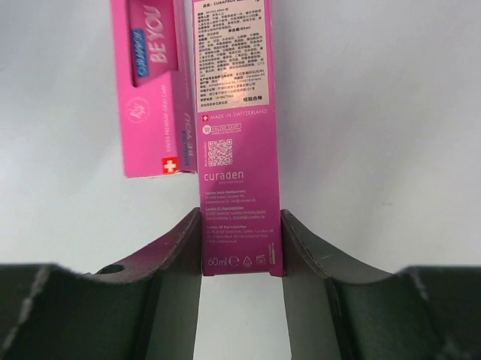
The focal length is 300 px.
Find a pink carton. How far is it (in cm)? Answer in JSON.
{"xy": [233, 40], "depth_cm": 13.4}
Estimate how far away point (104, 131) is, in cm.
21.7
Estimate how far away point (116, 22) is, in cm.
18.1
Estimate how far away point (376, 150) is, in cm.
18.8
